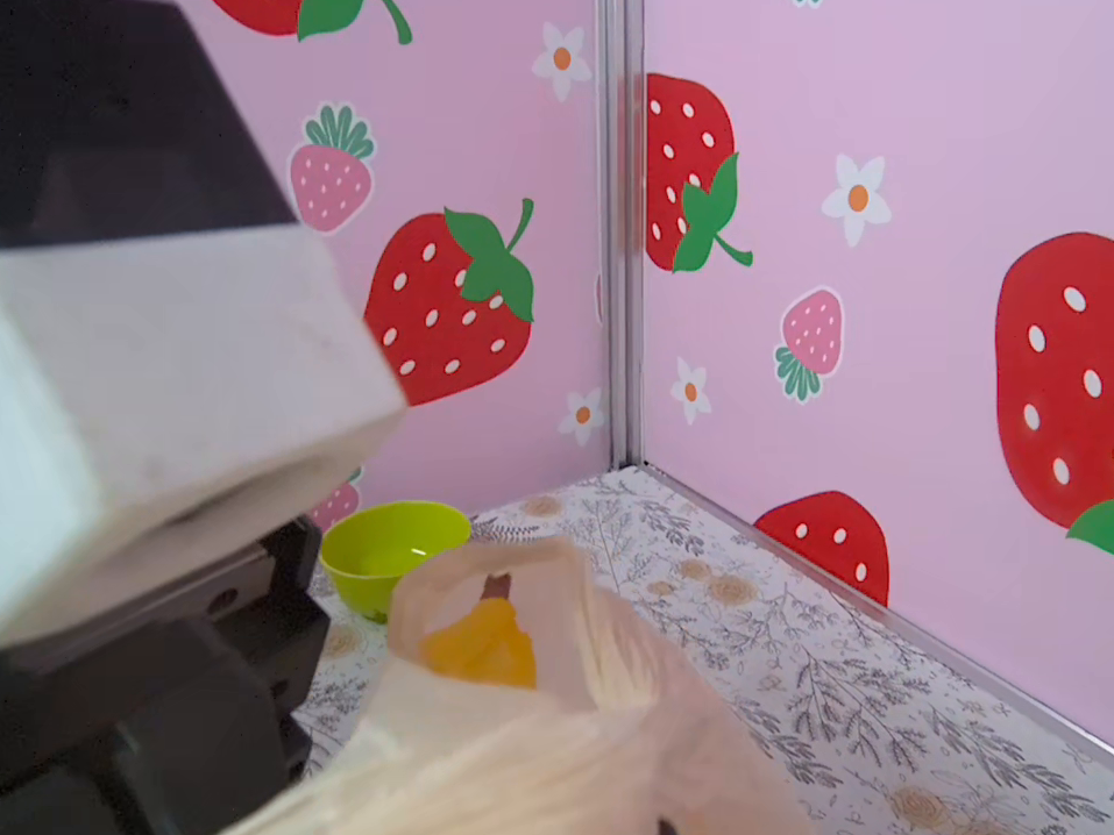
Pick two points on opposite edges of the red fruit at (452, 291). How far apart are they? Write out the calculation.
Physical size ≈ 15.8 cm
Edge pixels: (442, 215), (465, 389)
Apparent size = sqrt((465 - 442)^2 + (389 - 215)^2) = 176 px
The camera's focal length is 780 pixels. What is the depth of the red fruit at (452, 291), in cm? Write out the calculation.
Depth = focal length * physical size / apparent size = 780 * 15.8 / 176 = 70.0 cm
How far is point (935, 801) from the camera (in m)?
0.44
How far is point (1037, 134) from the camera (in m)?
0.47
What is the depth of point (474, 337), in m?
0.77
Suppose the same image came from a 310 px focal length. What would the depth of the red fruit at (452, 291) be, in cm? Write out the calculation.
Depth = focal length * physical size / apparent size = 310 * 15.8 / 176 = 27.8 cm
